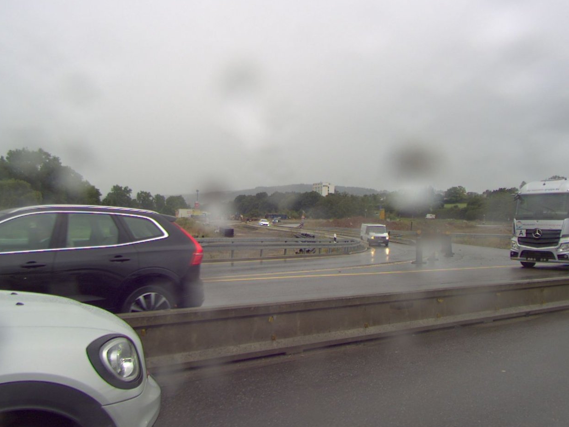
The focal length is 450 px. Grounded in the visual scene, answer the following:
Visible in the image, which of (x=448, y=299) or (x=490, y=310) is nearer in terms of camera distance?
(x=448, y=299)

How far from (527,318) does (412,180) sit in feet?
53.5

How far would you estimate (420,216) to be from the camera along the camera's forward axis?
78.3 feet

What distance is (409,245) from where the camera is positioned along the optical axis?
23988 millimetres

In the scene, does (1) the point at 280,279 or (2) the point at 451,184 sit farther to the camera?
(2) the point at 451,184

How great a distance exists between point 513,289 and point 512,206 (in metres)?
13.1

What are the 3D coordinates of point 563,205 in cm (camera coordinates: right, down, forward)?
(1134, -31, 1940)

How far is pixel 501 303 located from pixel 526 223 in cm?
1347

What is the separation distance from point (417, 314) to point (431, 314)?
28cm

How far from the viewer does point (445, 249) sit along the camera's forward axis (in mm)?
28311

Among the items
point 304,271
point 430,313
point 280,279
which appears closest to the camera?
point 430,313

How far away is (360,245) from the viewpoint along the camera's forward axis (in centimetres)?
3761

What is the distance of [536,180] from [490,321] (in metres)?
14.6

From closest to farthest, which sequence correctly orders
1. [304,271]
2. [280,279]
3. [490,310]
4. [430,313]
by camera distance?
[430,313] < [490,310] < [280,279] < [304,271]

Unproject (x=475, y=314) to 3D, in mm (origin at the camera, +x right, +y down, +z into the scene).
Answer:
(3105, 1579, 7565)

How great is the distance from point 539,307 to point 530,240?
40.6ft

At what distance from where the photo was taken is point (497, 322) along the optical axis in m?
7.77

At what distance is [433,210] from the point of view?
77.6 ft

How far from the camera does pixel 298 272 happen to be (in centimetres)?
1377

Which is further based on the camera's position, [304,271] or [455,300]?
[304,271]

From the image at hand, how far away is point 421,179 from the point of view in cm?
2378

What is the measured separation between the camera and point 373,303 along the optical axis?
6.22 meters

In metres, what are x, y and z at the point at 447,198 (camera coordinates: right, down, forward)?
(8.21, -0.71, 23.45)
